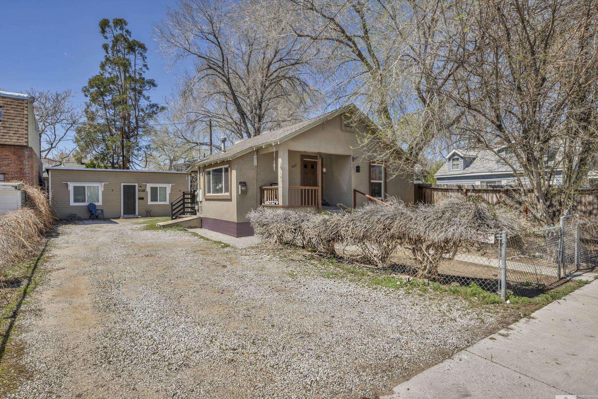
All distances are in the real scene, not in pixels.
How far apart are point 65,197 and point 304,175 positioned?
47.3ft

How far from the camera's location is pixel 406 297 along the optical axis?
15.2 ft

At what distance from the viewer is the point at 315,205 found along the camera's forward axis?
11.9 meters

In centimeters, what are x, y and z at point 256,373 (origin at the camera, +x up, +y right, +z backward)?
(-154, -37, -271)

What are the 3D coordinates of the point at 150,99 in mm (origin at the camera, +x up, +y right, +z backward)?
(9399, -14017, -28846)

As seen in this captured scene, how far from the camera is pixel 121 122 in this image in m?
27.0

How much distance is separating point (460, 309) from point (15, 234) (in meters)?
9.20

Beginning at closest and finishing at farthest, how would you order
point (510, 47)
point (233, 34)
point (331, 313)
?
point (331, 313)
point (510, 47)
point (233, 34)

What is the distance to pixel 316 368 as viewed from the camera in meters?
2.77

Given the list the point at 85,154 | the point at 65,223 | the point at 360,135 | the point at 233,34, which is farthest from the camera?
the point at 85,154

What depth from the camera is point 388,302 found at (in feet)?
14.6

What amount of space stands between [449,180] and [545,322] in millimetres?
23386

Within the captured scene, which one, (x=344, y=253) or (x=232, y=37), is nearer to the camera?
(x=344, y=253)

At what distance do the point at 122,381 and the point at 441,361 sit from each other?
113 inches

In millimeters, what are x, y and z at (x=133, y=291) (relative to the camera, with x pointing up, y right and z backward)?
(-1521, -2724, -5029)

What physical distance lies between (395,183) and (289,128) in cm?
539

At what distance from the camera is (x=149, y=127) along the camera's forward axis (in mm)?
28758

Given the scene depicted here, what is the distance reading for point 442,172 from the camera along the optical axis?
82.8 ft

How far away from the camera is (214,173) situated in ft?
43.4

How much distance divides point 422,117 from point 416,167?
14.4 ft

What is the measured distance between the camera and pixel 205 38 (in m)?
20.1

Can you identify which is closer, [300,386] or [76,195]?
[300,386]

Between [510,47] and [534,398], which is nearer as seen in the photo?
[534,398]
